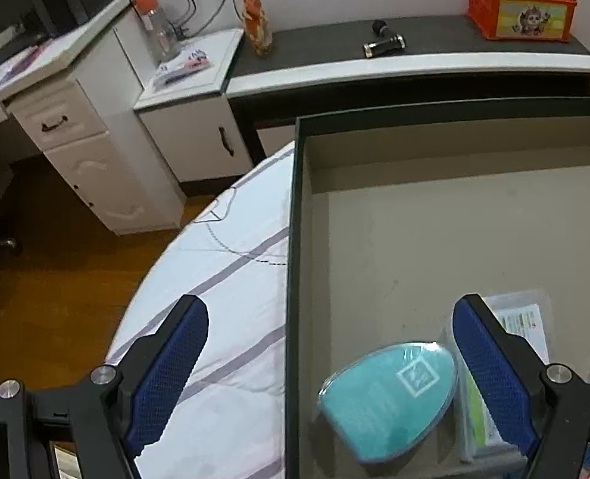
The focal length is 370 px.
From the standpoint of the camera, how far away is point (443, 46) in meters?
0.890

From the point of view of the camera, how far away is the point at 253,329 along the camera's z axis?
233mm

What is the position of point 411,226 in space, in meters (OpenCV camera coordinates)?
(0.080, -0.008, 0.245)

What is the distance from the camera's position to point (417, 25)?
98.0 cm

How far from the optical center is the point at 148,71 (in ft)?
3.447

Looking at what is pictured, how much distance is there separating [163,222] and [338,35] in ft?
2.787

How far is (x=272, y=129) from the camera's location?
1058 mm

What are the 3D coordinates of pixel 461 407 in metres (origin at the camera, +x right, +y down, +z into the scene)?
(0.079, 0.085, 0.153)

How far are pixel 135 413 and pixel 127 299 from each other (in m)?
1.211

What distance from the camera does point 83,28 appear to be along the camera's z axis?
746mm

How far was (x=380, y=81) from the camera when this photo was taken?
88.4 cm

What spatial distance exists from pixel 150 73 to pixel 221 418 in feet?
3.786

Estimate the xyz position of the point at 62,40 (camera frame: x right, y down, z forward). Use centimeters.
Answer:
(-65.3, -51.3, 74.6)

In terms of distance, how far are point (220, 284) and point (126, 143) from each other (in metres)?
0.887

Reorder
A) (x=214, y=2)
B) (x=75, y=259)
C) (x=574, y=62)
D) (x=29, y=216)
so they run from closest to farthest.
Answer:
(x=574, y=62)
(x=214, y=2)
(x=75, y=259)
(x=29, y=216)

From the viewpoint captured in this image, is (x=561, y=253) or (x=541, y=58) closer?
(x=561, y=253)

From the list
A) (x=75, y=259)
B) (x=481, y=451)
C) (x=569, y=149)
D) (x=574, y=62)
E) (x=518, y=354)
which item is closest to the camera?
(x=518, y=354)

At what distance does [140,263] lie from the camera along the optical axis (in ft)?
3.981

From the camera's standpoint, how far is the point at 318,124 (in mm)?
252

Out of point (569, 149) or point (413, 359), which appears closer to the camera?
point (413, 359)

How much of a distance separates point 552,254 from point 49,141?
1.163m

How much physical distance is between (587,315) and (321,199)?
0.687 feet

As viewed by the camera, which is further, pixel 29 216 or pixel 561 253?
pixel 29 216
